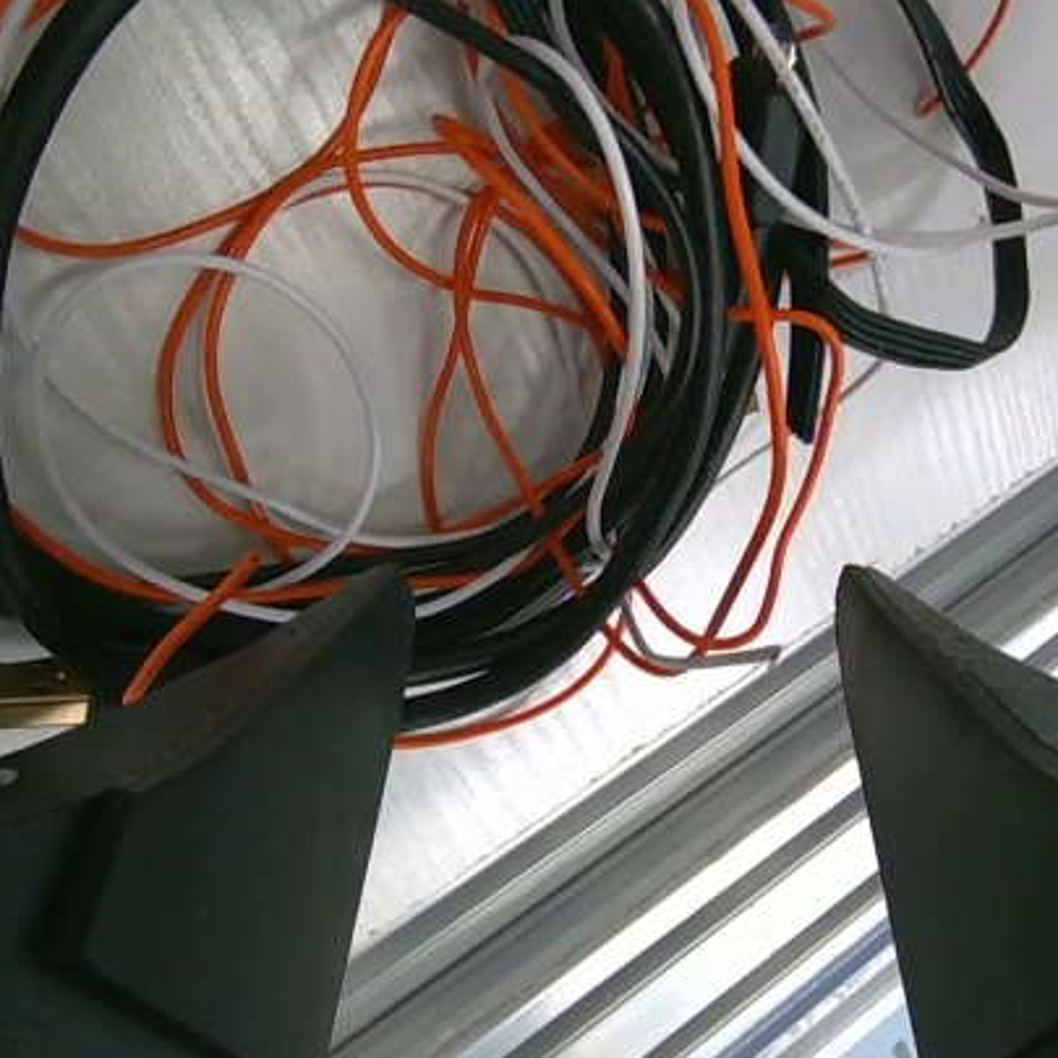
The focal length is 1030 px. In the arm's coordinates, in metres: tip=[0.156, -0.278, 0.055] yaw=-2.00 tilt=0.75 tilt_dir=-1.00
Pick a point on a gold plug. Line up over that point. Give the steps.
Gold plug: pixel (35, 693)
Going straight down, the gripper lands at: (514, 531)
Error right in the picture: about -0.074 m
Error up in the picture: about -0.011 m
Picture right, in the arm's axes = (cos(yaw), sin(yaw)) = (cos(-2.00), sin(-2.00)) = (-0.416, -0.909)
Picture up, in the arm's axes = (-sin(yaw), cos(yaw)) = (0.909, -0.416)
Move = error right * picture right + error up * picture up = -0.074 * (-0.416, -0.909) + (-0.011) * (0.909, -0.416) = (0.021, 0.072) m
Target = tip + move = (0.156, -0.278) + (0.021, 0.072) = (0.177, -0.206) m
Length of the move = sqrt(0.021^2 + 0.072^2) = 0.075 m
Already lined up (within 0.02 m)? 0.075 >= 0.02, so no
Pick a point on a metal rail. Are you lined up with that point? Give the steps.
Metal rail: pixel (832, 824)
Going straight down, the gripper lands at: (514, 531)
Error right in the picture: about 0.091 m
Error up in the picture: about -0.098 m
Picture right, in the arm's axes = (cos(yaw), sin(yaw)) = (cos(-2.00), sin(-2.00)) = (-0.416, -0.909)
Picture up, in the arm's axes = (-sin(yaw), cos(yaw)) = (0.909, -0.416)
Move = error right * picture right + error up * picture up = 0.091 * (-0.416, -0.909) + (-0.098) * (0.909, -0.416) = (-0.127, -0.042) m
Target = tip + move = (0.156, -0.278) + (-0.127, -0.042) = (0.029, -0.320) m
Length of the move = sqrt((-0.127)^2 + (-0.042)^2) = 0.134 m
Lined up (within 0.02 m)? 0.134 >= 0.02, so no
